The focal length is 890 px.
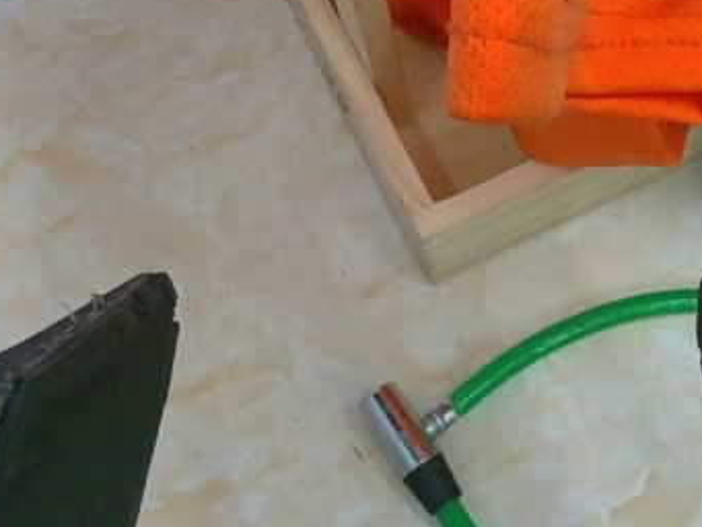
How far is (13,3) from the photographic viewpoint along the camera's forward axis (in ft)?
1.981

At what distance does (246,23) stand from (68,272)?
0.606ft

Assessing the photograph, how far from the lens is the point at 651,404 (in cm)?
39.8

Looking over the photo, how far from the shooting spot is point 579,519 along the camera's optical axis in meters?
0.384

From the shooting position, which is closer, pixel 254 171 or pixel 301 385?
pixel 301 385

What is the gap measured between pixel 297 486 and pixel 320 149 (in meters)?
0.183

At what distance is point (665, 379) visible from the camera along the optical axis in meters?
0.401

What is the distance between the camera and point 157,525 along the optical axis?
42.3 centimetres

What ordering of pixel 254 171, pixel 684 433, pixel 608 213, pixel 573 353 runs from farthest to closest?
pixel 254 171 → pixel 608 213 → pixel 573 353 → pixel 684 433

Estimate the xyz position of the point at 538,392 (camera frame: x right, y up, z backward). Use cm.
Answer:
(8.7, -5.9, -41.1)

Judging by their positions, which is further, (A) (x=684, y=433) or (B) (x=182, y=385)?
(B) (x=182, y=385)

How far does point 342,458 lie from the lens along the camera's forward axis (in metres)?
0.418

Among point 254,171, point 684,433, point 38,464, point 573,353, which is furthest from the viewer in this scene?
point 254,171

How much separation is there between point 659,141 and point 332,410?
198 millimetres

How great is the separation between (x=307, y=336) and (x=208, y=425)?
0.203 ft

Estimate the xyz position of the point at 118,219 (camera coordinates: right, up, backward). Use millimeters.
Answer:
(-127, 25, -504)

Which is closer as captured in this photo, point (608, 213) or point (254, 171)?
point (608, 213)

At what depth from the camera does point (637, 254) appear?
43.1cm

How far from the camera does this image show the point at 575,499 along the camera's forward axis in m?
0.388

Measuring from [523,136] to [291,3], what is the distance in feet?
0.649

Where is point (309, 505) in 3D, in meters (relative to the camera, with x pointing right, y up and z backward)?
(-0.017, -0.107, -0.412)

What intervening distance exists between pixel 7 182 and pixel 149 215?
96 mm

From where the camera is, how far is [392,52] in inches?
16.93
